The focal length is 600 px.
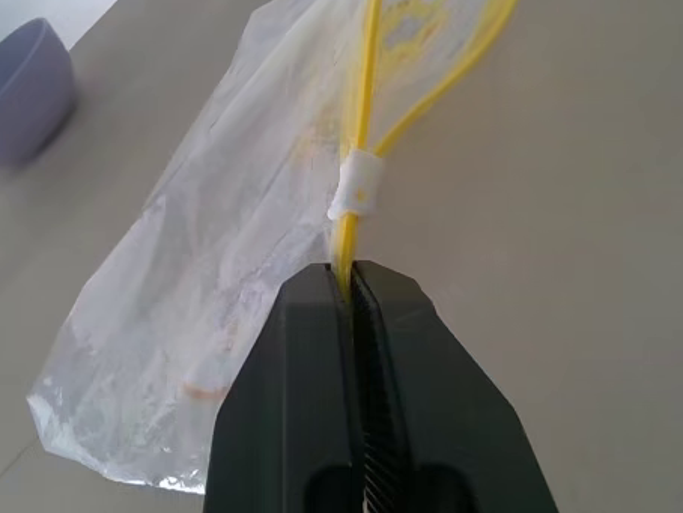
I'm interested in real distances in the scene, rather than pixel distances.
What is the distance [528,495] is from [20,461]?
10.76 inches

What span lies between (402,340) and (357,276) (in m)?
0.019

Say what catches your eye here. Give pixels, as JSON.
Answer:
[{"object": "bag", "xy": [241, 214]}]

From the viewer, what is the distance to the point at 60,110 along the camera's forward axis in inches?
19.20

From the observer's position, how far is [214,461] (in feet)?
0.205

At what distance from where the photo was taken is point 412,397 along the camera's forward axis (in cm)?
6.6

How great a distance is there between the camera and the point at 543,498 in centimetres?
6.2

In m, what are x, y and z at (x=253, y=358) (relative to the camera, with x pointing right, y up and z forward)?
(-0.011, -0.012, 0.071)

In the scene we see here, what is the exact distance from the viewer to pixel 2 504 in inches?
10.10

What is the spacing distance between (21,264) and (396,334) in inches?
15.91

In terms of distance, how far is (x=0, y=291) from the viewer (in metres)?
0.399

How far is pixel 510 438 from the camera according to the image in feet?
0.215

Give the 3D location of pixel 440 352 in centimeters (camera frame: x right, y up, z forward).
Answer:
(1.2, -1.1, 7.3)

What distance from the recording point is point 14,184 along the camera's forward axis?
0.514 metres
